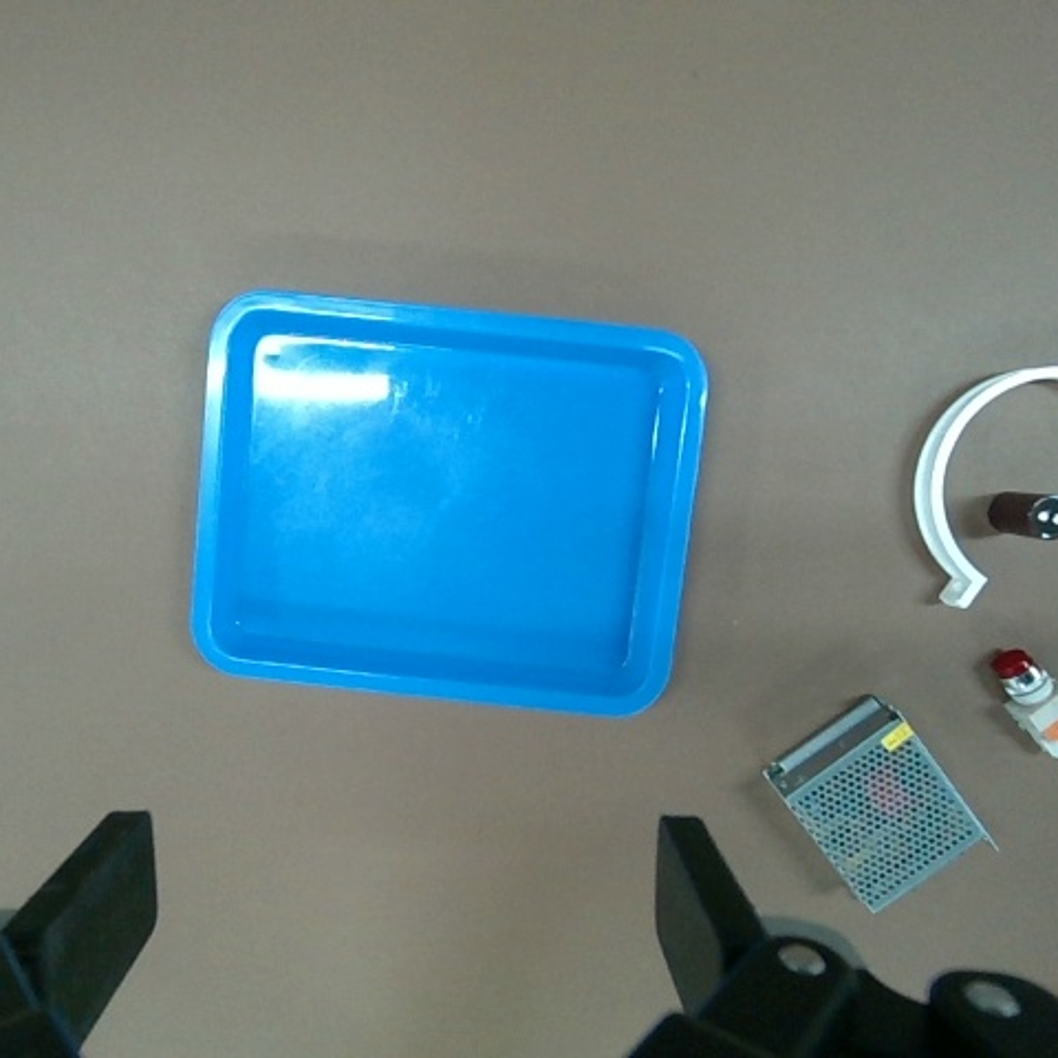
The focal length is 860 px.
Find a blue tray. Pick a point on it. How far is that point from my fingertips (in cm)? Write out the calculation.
Where the fingertips would meet: pixel (405, 861), depth ≈ 16.4 cm
Blue tray: pixel (444, 501), depth ≈ 60.6 cm
Ahead = object depth - fingertip depth = 60.6 - 16.4 = 44.2 cm
Right of the fingertips ≈ 0.0 cm
Down from the fingertips ≈ -8.9 cm
Total distance = √(ahead² + right² + down²) = √(44.2² + 0.0² + (-8.9)²) = 45.1 cm
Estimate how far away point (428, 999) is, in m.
0.651
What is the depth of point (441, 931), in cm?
64.4
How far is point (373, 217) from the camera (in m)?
0.586
